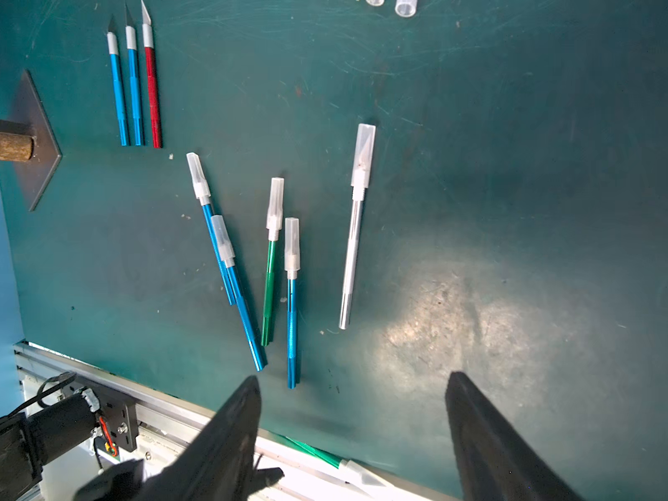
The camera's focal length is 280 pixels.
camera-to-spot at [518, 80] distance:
15.0 cm.
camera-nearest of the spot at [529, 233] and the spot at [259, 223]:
The spot at [529, 233].
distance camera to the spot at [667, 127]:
12.5 cm.
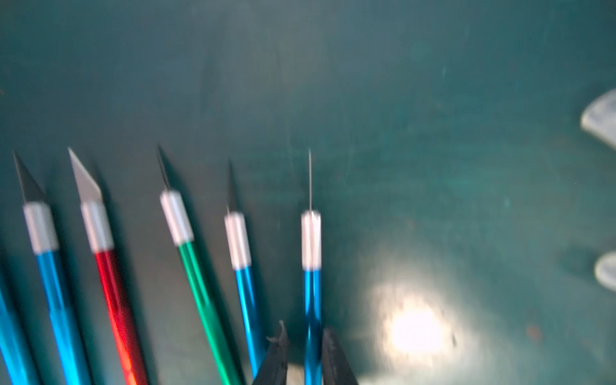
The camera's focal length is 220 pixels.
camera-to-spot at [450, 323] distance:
8.9 cm.
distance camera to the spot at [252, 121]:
9.1 cm.
